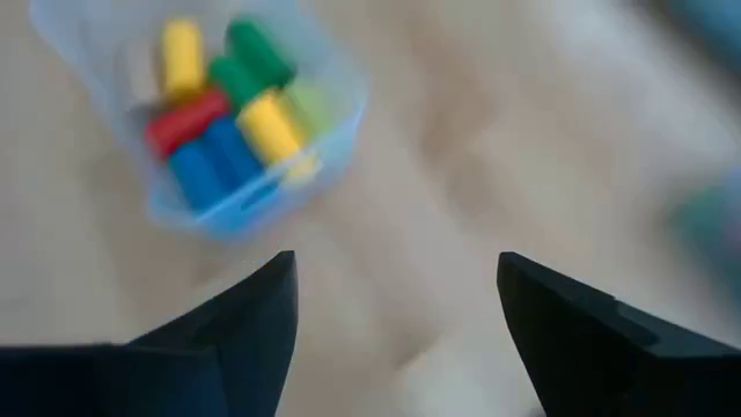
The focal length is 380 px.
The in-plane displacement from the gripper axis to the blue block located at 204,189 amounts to 12 centimetres to the left and 2 centimetres down.
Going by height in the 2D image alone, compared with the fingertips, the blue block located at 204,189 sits higher.
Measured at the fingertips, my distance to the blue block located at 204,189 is 19 centimetres.
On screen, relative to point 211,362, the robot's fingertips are higher.
